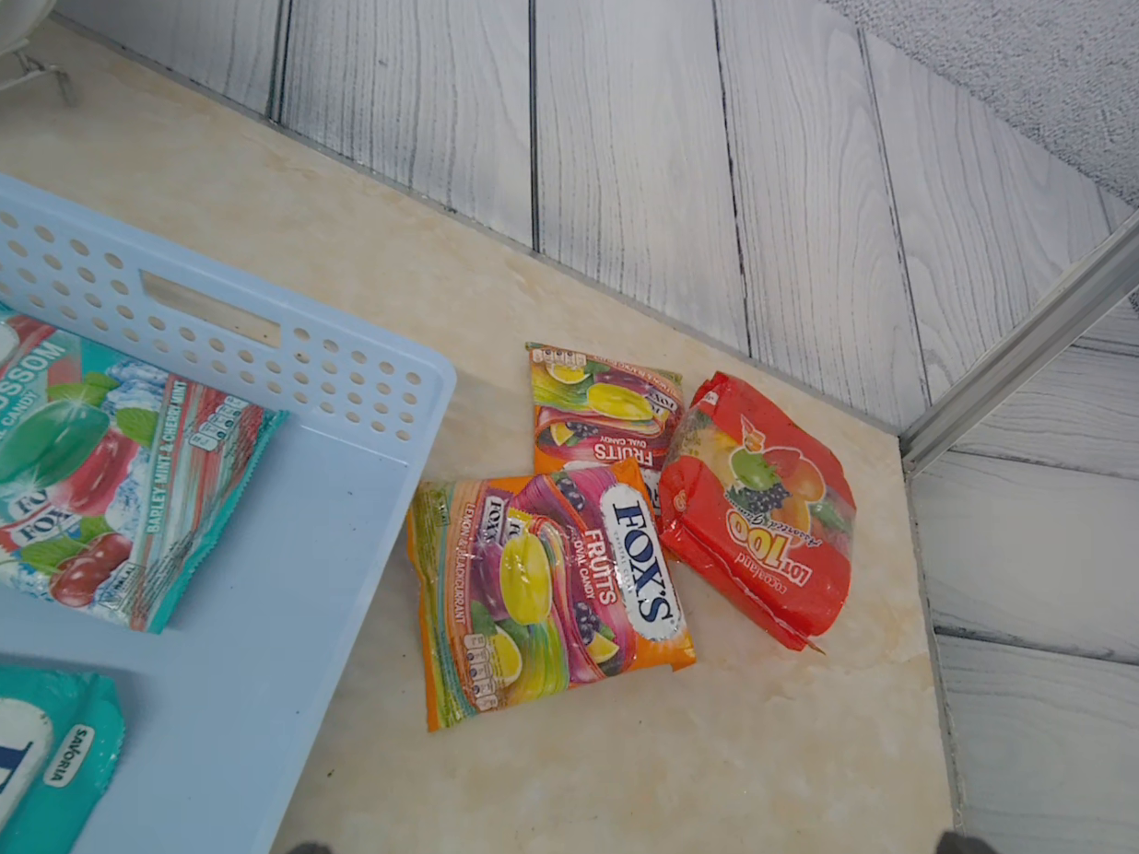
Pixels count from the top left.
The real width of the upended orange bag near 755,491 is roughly 14.7 cm.
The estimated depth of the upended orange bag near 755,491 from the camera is 41.9 cm.
